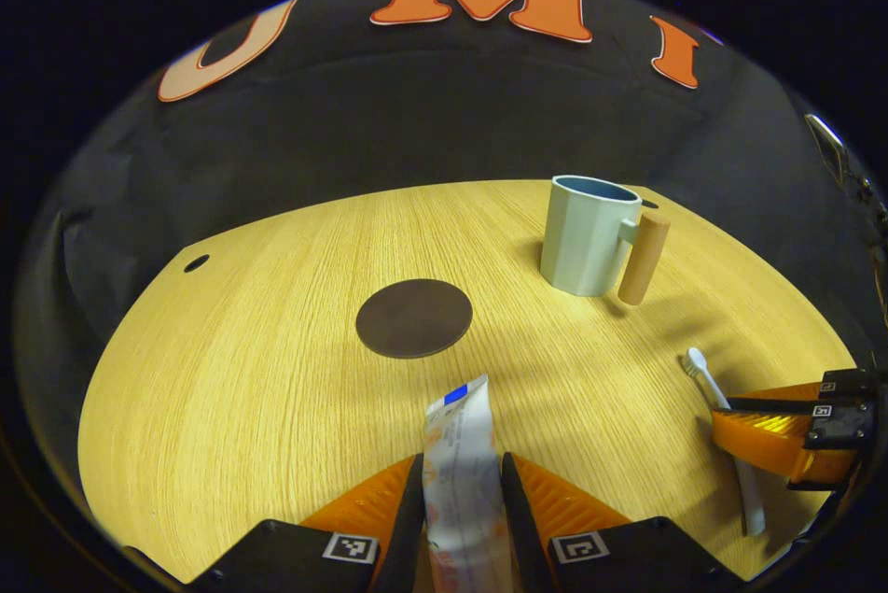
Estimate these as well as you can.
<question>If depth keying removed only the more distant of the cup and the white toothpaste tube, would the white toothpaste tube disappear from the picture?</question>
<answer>No.</answer>
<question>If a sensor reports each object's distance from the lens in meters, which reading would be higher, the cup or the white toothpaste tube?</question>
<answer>The cup.</answer>
